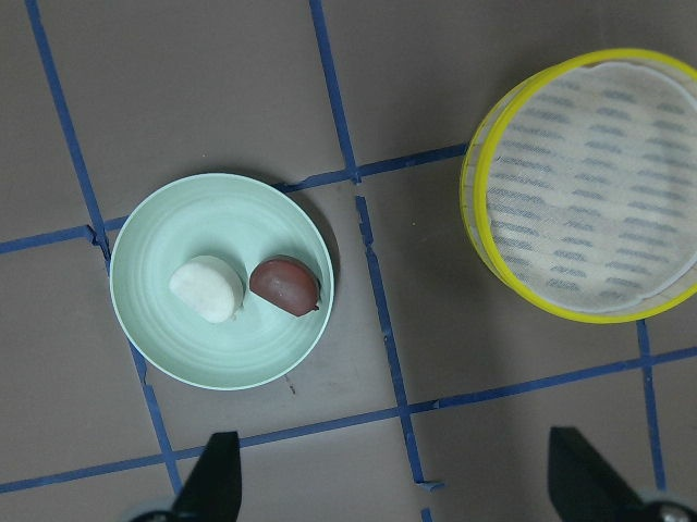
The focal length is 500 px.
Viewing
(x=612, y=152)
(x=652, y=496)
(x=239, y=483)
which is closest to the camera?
(x=239, y=483)

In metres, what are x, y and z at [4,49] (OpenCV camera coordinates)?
(-0.307, -0.190, 0.444)

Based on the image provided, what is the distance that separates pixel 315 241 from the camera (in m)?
0.455

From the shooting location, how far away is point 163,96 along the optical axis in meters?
0.452

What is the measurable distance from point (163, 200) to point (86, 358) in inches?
7.17

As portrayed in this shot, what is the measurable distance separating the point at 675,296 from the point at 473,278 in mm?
167

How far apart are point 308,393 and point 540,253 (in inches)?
10.08

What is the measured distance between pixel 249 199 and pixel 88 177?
15.2 centimetres

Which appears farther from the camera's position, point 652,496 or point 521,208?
point 652,496

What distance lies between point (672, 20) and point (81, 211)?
0.558 m

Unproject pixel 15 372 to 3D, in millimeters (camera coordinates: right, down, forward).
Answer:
(-331, 108, 497)

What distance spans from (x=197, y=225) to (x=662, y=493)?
53.9 centimetres

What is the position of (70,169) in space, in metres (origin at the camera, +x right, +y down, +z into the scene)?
(-0.258, -0.086, 0.463)

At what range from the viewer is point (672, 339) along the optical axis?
0.490m

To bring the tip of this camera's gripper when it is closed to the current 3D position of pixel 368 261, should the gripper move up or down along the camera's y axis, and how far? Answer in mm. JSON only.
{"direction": "up", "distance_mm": 59}

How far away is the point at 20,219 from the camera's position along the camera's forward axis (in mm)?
470

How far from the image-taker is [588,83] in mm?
416

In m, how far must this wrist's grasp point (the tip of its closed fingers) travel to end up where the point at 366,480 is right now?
0.393

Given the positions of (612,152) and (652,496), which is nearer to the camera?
(612,152)

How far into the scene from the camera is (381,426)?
50.7cm

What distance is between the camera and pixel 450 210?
0.469 meters

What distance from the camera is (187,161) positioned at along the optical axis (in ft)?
1.515

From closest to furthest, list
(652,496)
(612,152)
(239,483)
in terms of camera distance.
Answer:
1. (239,483)
2. (612,152)
3. (652,496)

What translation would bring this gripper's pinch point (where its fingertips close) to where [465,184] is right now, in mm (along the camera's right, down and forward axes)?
(87, -126, 281)

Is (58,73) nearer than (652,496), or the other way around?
(58,73)

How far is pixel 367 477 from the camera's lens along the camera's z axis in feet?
1.694

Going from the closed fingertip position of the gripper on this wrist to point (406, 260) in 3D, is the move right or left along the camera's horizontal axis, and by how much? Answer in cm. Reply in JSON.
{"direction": "right", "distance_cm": 4.0}
